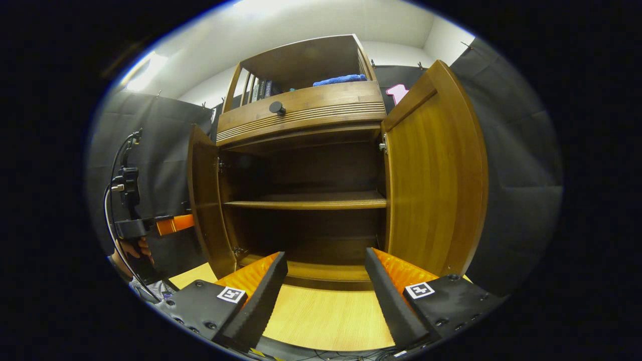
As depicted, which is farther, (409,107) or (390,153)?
(390,153)

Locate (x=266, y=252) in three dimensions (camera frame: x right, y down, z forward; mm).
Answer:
(-84, 117, 213)

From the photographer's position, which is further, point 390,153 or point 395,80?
point 395,80

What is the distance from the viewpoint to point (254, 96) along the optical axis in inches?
8.98

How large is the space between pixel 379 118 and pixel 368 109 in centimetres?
1.4

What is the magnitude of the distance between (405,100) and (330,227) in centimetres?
24.6

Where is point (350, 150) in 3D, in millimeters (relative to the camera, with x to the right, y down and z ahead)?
(46, -64, 256)

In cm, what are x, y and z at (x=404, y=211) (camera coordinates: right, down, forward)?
(5.1, 1.9, 9.1)

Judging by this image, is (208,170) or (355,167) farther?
(355,167)

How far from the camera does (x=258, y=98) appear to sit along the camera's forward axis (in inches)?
8.80

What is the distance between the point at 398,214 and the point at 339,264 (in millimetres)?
123

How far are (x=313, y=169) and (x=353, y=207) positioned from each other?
16.0cm

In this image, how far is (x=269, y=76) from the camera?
0.238 metres

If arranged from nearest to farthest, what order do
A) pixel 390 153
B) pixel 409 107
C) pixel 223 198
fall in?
pixel 409 107
pixel 390 153
pixel 223 198

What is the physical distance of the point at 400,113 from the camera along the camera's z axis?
7.7 cm

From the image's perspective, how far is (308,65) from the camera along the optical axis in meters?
0.214

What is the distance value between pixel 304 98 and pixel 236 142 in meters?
0.095

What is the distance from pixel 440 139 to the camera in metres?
0.046

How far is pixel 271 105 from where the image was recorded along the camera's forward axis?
13.1cm

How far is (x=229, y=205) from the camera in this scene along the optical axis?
172mm

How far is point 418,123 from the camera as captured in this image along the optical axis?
6.2 cm

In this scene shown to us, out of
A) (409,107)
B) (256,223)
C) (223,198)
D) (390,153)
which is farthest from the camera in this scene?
(256,223)

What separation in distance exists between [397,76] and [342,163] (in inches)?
11.73
